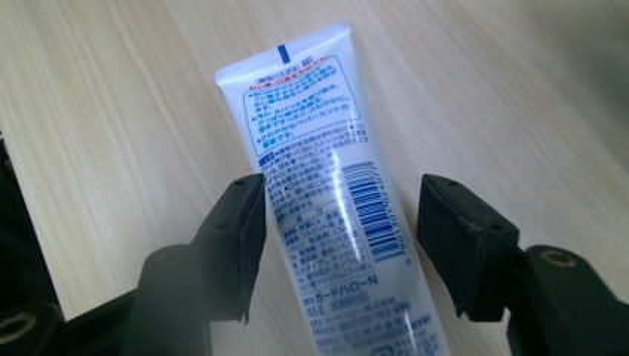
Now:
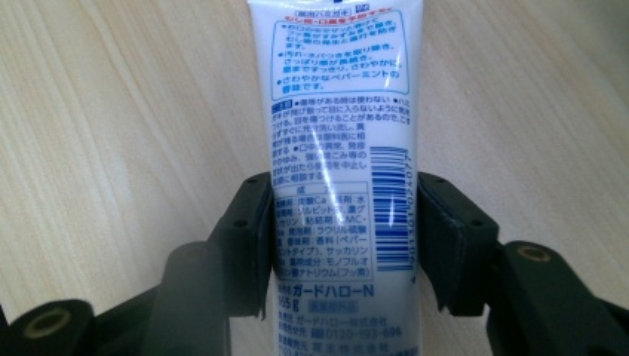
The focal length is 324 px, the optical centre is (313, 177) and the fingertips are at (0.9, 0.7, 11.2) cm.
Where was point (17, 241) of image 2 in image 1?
[75, 253]
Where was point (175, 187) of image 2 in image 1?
[205, 206]
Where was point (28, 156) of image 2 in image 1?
[86, 181]
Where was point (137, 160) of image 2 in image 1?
[174, 184]
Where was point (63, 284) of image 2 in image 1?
[112, 290]
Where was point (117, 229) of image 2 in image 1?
[157, 242]
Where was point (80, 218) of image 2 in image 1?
[127, 234]
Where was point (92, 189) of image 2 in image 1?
[137, 208]
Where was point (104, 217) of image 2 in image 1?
[147, 232]
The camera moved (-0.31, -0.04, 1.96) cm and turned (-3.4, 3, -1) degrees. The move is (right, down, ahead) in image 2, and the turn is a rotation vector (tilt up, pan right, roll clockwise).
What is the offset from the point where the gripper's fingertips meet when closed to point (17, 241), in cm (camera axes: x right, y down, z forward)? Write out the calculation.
In image 1: (75, 253)
Lens distortion: small
Without the rotation = (75, 253) rotated by (3.4, -3, 1) degrees = (50, 231)
Disparity in x = 50 - 17 = 33 px
Pixels from centre = 50 - 313 = -263 px
Depth = (focal length × move right - pixels from centre × move ahead) / disparity = (324 × (-0.31) - (-263) × 1.96) / 33 = (-100.44 - (-515.48)) / 33 = 415.04 / 33 = 12.6 cm
Right of the camera ≈ -11.7 cm
Down from the camera ≈ 2.5 cm
Offset = (right, down, depth) - fingertips = (-11.7, 2.5, 12.6) - (0.9, 0.7, 11.2) = (-12.6, 1.8, 1.4) cm
Between the fingers? no
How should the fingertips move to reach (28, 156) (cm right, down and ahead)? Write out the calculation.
In image 1: (86, 181)
Lens distortion: small
Without the rotation = (86, 181) rotated by (3.4, -3, 1) degrees = (60, 157)
Disparity in x = 60 - 28 = 32 px
Pixels from centre = 60 - 313 = -253 px
Depth = (focal length × move right - pixels from centre × move ahead) / disparity = (324 × (-0.31) - (-253) × 1.96) / 32 = (-100.44 - (-495.88)) / 32 = 395.44 / 32 = 12.4 cm
Right of the camera = (x - centre x) × depth / focal length = (28 - 313) × 12.4 / 324 = -10.9 cm
Down from the camera = (y - centre y) × depth / focal length = (156 - 177) × 12.4 / 324 = -0.8 cm
Offset = (right, down, depth) - fingertips = (-10.9, -0.8, 12.4) - (0.9, 0.7, 11.2) = (-11.8, -1.5, 1.2) cm
Between the fingers? no
